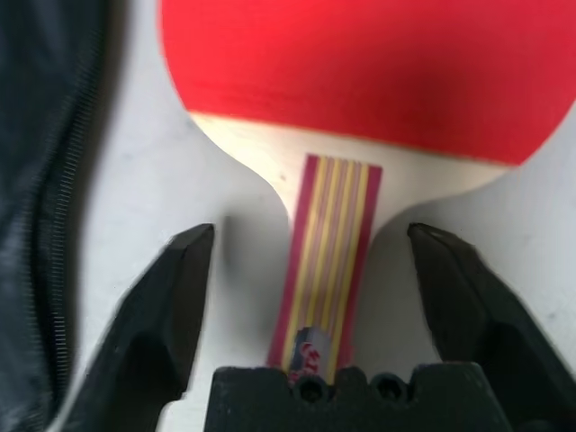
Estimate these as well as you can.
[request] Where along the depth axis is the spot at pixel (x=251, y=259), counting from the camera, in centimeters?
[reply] ~13.1 cm
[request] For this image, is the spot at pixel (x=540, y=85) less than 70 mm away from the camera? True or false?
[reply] False
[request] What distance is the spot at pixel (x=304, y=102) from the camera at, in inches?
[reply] ~4.7 in
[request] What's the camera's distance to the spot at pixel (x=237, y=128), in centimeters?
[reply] ~11.9 cm
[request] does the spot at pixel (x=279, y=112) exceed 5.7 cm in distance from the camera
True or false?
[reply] True
